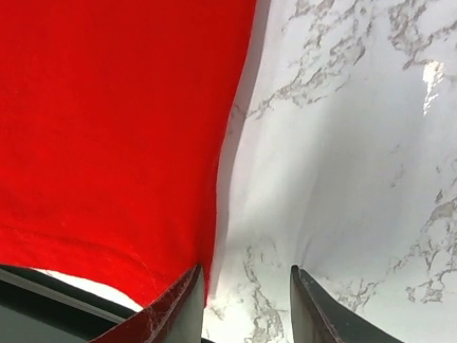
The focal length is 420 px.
Along the gripper's axis, how far is the red cloth at pixel x=75, y=87 ahead of the jaws (cm)? Roughly is fine. Answer in JSON.
Answer: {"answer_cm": 5}
Sideways distance, fingertips to the red cloth at pixel x=75, y=87 (cm)? Roughly is fine. Answer in JSON. Positive means right.
Answer: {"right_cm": -6}
